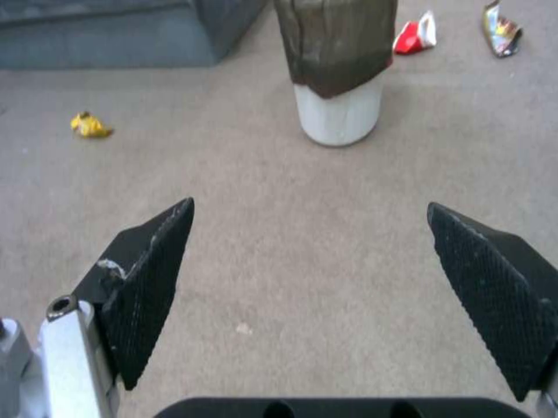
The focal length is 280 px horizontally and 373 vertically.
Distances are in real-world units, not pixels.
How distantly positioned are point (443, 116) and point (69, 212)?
3.095 ft

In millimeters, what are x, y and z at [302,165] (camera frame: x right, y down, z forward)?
(52, -82, 655)

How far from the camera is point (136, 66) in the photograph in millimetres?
1184

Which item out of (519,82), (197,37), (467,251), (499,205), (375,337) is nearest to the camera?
(467,251)

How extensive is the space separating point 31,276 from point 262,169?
548 mm

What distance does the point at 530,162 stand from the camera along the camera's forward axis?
0.534 m

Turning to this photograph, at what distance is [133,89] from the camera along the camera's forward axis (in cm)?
107.6

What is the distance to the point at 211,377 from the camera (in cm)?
42.8

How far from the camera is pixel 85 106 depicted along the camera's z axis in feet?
3.497

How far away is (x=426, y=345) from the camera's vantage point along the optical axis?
1.303 feet

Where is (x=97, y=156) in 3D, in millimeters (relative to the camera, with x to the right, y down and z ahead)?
(-557, -129, 857)

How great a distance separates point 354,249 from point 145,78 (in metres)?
1.003

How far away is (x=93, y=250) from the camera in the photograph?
2.075ft

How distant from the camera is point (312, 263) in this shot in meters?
0.506

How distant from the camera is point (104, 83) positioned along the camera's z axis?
115.6 centimetres

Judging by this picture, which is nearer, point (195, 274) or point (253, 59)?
point (195, 274)

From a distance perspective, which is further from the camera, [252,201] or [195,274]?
[252,201]

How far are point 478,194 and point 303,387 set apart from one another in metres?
0.410

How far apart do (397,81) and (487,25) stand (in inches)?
12.74

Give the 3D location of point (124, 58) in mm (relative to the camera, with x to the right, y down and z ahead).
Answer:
(-653, -485, 1180)

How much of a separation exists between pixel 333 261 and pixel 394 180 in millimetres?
195

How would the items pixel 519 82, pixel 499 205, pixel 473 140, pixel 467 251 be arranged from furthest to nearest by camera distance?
pixel 519 82 > pixel 473 140 > pixel 499 205 > pixel 467 251

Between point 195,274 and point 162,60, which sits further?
point 162,60
